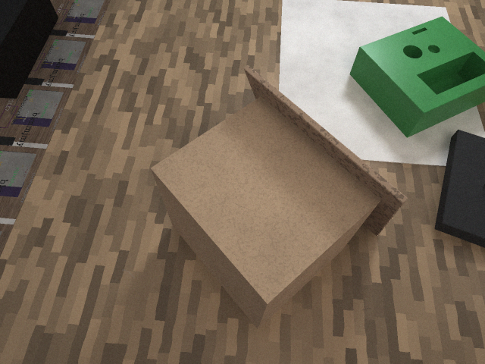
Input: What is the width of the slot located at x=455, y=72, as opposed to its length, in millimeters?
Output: 30
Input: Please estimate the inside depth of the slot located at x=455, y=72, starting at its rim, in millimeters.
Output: 32
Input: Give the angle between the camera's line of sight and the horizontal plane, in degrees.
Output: 60
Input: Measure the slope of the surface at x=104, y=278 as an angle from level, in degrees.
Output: 0
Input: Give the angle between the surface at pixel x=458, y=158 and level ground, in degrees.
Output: 0
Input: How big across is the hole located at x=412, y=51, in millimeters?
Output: 20
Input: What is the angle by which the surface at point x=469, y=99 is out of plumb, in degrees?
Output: 0
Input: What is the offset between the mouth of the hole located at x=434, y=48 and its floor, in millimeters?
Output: 5
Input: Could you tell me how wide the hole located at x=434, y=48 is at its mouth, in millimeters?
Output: 13
